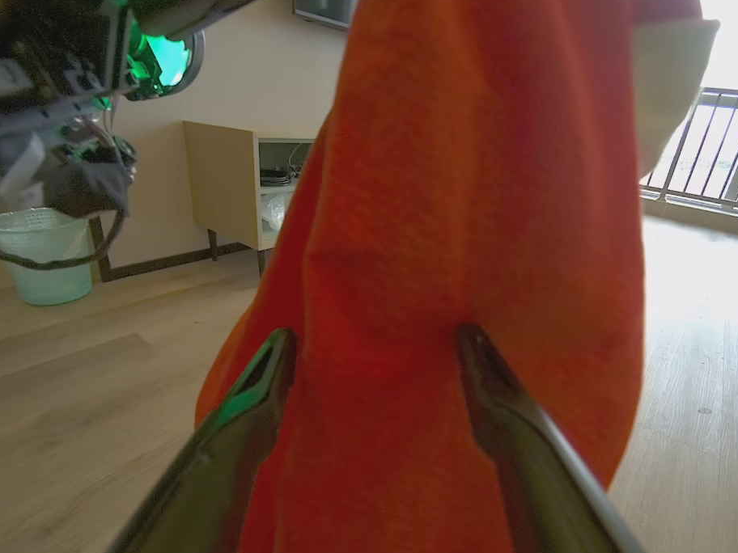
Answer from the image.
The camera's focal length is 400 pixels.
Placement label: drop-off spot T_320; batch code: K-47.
- Find the real distance, not the image one, between the spot at [733, 424] and the spot at [218, 338]. (in m) Reply in plain English.
- ~1.280 m
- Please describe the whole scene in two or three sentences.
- An orange-red cloth fills the middle of the view, with a gripper finger on either side of it. Behind it, a low cabinet on legs stands against a pale wall, and a light green bin is at the left. Bright daylight enters from the right, where a railing is visible.
- Give me the direct distance from the low cabinet at [237, 178] to the spot at [317, 7]. (in m) Reply in plain English.
- They're about 0.785 m apart.
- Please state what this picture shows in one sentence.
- A large piece of orange-red fabric hangs in front of the camera between two gripper fingers, with a room visible behind it.
- Of the spot at [317, 7] and the spot at [61, 388], is the latter farther from the camera? True or false?
- False
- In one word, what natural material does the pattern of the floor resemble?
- Wood
- From where this photo was taken, how far away is the low cabinet at [237, 178]? (in m) Reply in plain English.
- The low cabinet at [237, 178] sits about 1.279 m away.
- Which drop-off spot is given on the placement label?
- The drop-off spot given on the label is T_320.
